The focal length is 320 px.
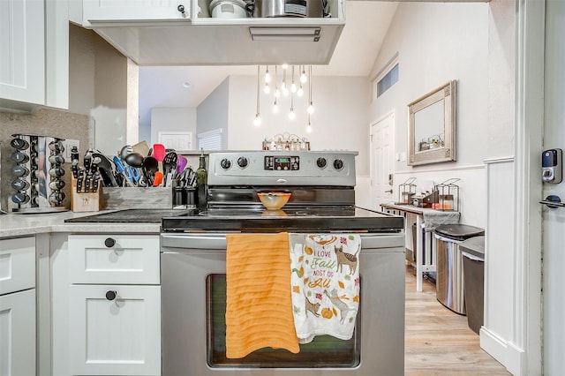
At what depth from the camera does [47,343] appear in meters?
1.17

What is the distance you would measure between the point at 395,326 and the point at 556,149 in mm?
1078

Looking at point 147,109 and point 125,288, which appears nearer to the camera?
point 125,288

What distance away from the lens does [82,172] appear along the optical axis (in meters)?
1.55

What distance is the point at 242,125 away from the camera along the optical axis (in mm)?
6121

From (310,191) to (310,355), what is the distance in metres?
0.78

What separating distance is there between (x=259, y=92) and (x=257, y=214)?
5.17 metres

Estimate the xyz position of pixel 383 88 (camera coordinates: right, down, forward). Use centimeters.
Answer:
(170, -167, 540)

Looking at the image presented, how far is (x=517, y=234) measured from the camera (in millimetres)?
1573

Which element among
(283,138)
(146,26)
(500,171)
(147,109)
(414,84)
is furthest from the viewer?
(147,109)

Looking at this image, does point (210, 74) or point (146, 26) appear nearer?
point (146, 26)

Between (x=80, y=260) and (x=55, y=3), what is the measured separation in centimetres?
117

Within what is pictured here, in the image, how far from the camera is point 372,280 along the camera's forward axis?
3.75ft

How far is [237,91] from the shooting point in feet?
20.1

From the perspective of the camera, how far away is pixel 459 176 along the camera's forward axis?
2.97 meters

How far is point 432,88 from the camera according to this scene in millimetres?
3533

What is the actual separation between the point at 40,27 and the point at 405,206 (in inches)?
128

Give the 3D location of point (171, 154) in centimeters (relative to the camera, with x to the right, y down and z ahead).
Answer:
(-59, -18, 172)

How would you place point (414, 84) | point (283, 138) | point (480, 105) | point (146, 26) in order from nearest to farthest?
point (146, 26) < point (480, 105) < point (414, 84) < point (283, 138)

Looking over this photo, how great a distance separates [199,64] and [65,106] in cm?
81

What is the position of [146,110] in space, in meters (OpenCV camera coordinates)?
(-3.07, -1.75, 7.28)

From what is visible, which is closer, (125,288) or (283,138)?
(125,288)

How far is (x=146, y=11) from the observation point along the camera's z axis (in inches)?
56.6
